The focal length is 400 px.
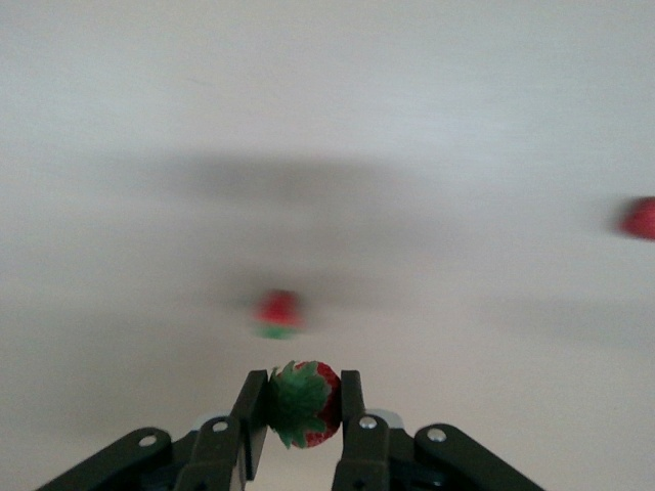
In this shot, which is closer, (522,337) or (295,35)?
(295,35)

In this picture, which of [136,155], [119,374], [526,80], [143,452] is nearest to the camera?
[143,452]

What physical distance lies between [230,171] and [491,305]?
23.0cm

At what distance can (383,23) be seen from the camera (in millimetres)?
270

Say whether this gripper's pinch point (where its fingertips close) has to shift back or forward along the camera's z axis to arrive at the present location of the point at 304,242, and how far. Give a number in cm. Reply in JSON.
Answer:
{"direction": "forward", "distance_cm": 15.2}

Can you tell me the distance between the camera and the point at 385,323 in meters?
0.325

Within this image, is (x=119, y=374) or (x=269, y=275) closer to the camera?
(x=269, y=275)

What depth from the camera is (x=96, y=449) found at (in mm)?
390

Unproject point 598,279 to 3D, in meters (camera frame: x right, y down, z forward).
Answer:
(0.203, 0.025, 0.298)

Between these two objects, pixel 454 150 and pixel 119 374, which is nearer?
pixel 454 150

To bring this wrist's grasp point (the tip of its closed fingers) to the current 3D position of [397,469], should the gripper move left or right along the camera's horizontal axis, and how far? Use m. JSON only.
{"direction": "right", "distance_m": 0.029}

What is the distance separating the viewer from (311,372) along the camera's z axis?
0.145 metres

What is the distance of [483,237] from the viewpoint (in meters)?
0.300

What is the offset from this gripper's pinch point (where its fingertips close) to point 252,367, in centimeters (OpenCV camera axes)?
(-5.8, 4.7, 18.5)

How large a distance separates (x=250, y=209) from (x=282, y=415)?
200 mm

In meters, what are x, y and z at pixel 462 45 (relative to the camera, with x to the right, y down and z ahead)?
(0.090, -0.138, 0.268)

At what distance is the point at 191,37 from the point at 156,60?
1.30 inches

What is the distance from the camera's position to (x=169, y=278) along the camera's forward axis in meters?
0.336

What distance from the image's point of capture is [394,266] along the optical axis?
313 mm

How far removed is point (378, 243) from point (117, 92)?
0.763 ft

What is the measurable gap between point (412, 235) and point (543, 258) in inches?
3.94

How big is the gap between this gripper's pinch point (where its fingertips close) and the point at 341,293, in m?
0.162

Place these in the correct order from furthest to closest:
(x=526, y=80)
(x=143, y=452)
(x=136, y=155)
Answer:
1. (x=136, y=155)
2. (x=526, y=80)
3. (x=143, y=452)

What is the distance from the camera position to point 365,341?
331 millimetres

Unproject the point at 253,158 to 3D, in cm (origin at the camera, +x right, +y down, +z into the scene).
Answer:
(-5.9, -6.8, 30.3)

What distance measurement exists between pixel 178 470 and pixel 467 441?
0.255 ft

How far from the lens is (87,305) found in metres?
0.352
